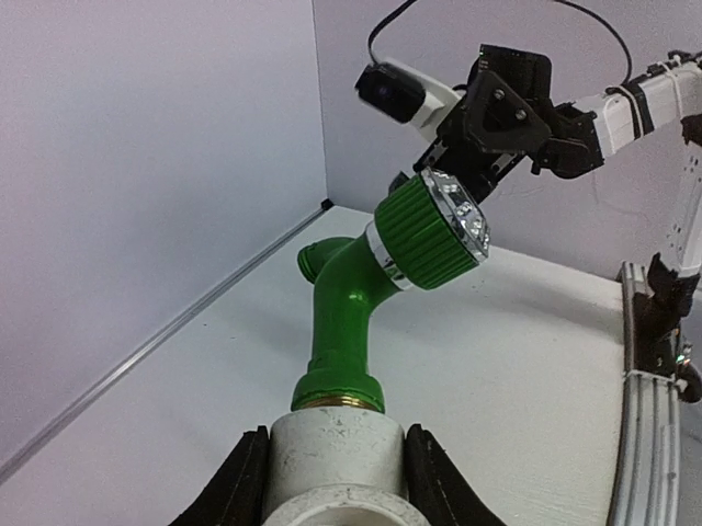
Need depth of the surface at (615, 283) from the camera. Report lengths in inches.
About 25 in.
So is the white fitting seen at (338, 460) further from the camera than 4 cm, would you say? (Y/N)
Y.
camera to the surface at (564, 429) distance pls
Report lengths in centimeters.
About 40 cm.
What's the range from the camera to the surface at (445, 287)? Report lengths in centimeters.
About 66 cm.
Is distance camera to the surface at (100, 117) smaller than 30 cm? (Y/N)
N.
